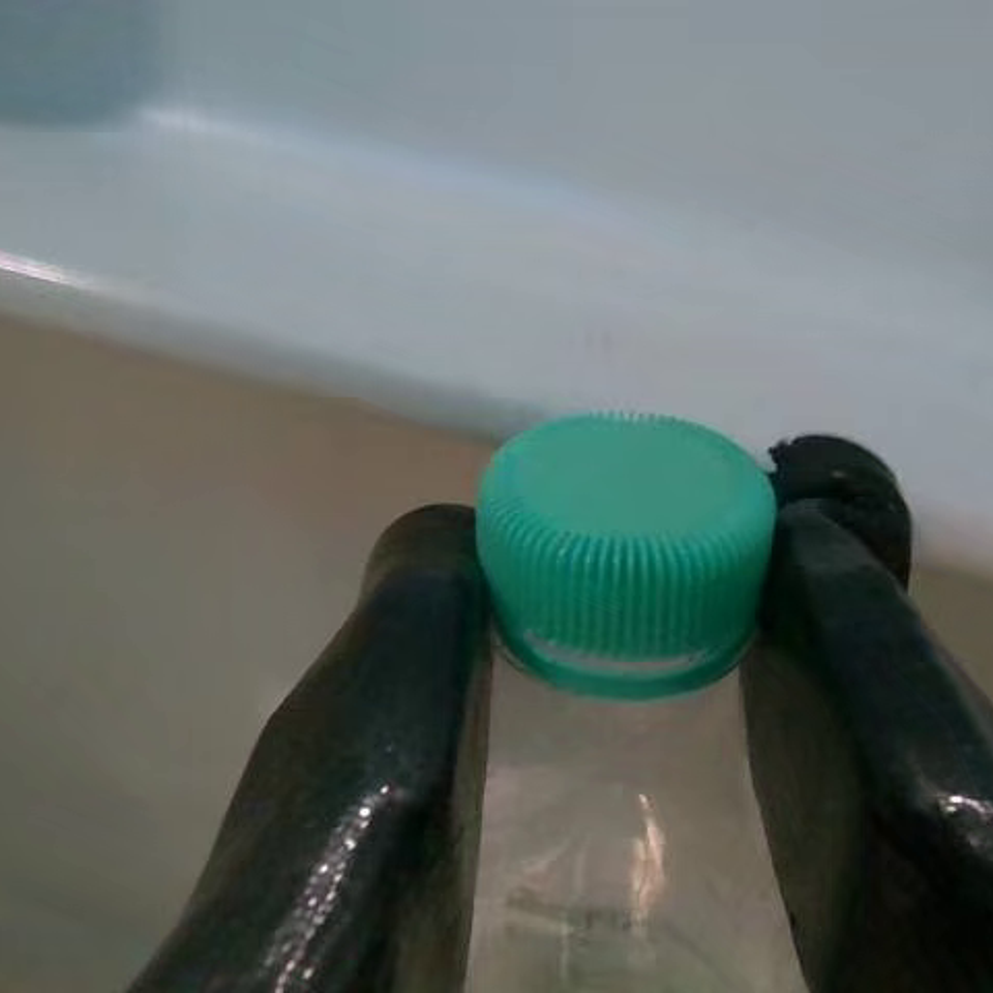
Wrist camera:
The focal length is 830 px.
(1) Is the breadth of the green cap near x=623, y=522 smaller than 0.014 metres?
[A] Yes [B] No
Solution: B
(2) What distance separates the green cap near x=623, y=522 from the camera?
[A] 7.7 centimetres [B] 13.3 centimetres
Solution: A
